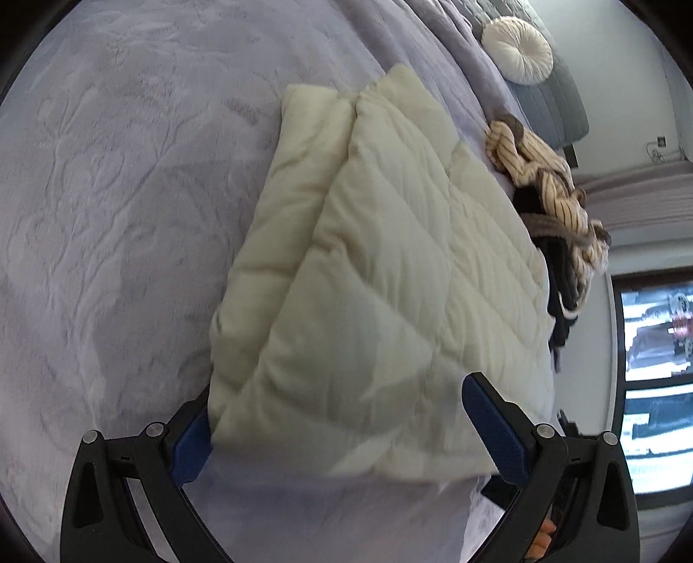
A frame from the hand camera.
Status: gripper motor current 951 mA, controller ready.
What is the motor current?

951 mA

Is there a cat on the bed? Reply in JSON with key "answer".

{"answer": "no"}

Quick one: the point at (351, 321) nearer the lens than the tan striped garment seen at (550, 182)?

yes

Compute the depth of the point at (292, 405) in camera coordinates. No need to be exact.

~8 centimeters

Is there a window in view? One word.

Yes

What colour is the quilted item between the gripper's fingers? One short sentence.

The quilted item is cream.

